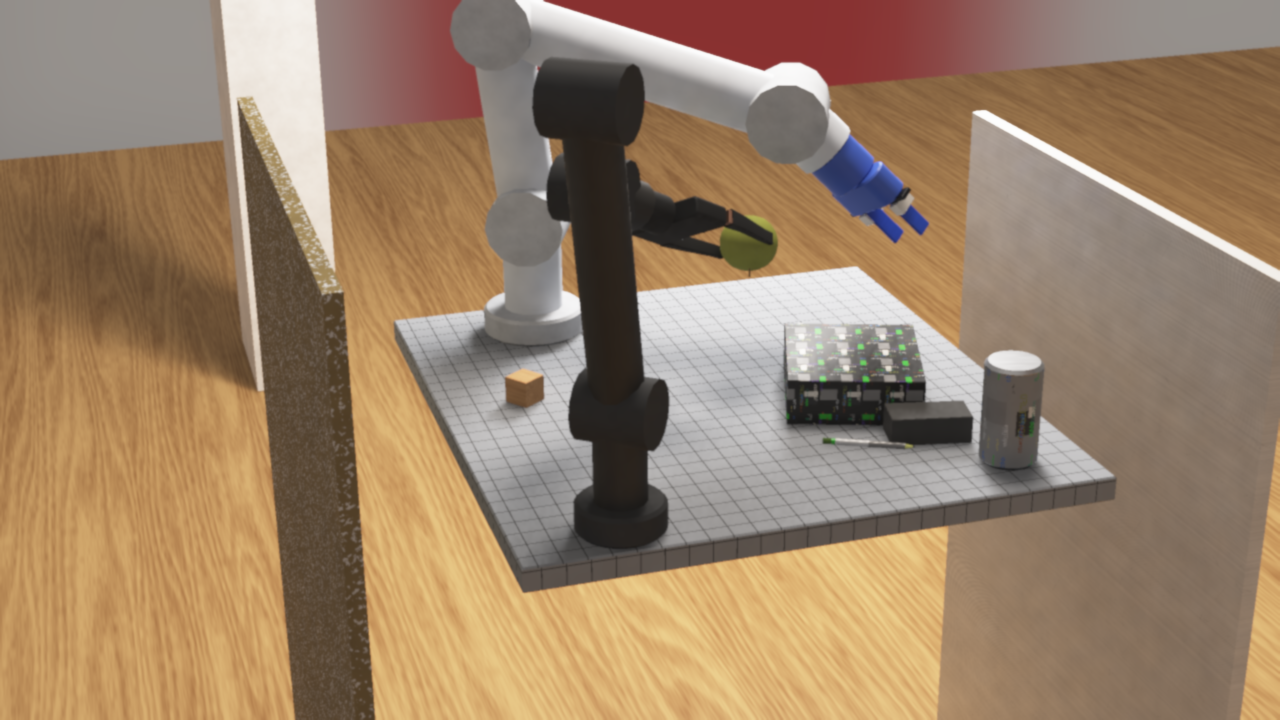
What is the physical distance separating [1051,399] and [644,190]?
0.781 meters

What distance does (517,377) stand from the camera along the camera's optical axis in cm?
230.4

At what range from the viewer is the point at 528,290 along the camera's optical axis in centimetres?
248.1

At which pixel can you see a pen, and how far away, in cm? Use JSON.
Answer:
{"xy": [866, 443], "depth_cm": 218.6}

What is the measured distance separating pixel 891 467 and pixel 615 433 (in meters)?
0.379

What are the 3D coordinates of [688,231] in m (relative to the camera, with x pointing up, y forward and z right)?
(0.150, 2.204, 0.056)

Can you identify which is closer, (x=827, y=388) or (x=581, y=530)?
(x=581, y=530)

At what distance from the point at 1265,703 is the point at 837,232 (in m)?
2.523

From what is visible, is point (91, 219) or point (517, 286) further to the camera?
point (91, 219)

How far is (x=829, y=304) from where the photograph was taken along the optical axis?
2.617 meters

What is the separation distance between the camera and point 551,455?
2177 mm

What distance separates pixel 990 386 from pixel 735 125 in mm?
492

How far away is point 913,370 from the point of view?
225.1 centimetres

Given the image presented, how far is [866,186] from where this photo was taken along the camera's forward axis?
2364 mm

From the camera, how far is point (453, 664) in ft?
10.883

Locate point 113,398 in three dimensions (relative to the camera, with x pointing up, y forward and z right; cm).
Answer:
(-9.0, 441.0, -122.7)

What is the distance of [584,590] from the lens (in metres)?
3.554

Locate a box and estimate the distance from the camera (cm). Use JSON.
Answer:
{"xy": [928, 422], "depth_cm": 218.2}

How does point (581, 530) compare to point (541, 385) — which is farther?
point (541, 385)
